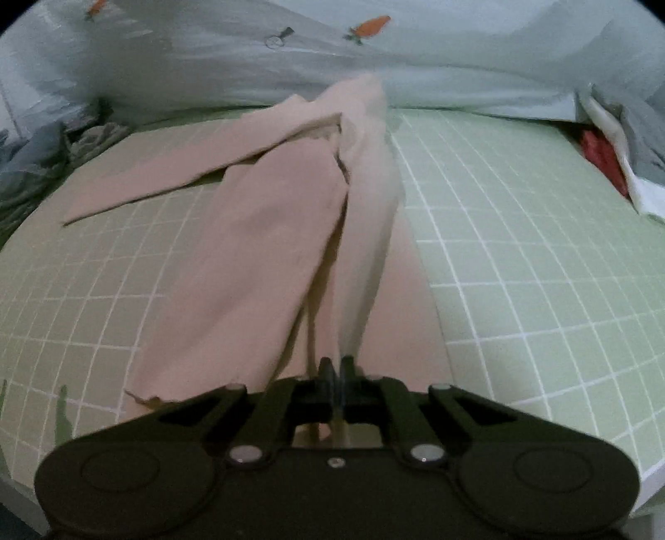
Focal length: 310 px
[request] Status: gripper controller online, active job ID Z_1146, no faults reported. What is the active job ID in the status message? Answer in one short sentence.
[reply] The active job ID is Z_1146.
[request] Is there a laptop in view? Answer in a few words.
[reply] No, there isn't.
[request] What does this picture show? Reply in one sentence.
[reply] A black gripper is at a pink garment that lies partly folded on a light green surface with a white grid pattern, with other fabric items at the sides.
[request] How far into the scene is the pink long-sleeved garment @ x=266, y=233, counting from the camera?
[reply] about 21.7 cm
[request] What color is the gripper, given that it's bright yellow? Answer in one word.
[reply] Black
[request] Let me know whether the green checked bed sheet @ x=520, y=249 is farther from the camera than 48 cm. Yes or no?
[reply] no
